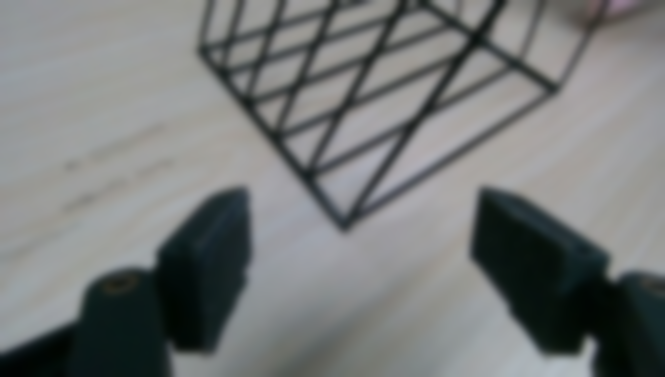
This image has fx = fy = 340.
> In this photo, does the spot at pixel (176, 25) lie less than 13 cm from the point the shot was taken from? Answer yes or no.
no
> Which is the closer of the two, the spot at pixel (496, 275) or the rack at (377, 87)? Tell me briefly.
The nearer one is the spot at pixel (496, 275).
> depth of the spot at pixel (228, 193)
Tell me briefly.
Somewhere near 9.3 cm.
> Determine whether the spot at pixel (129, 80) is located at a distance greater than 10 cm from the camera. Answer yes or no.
yes
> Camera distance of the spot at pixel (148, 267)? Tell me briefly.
About 14.6 cm.
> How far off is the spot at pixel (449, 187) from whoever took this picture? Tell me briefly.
The depth is 18.5 cm.
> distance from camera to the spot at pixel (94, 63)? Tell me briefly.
It's roughly 21.5 cm from the lens.
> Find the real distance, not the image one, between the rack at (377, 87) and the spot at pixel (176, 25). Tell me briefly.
Estimated: 15.3 cm.
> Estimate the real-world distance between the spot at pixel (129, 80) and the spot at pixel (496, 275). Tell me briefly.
It's about 22.5 cm.
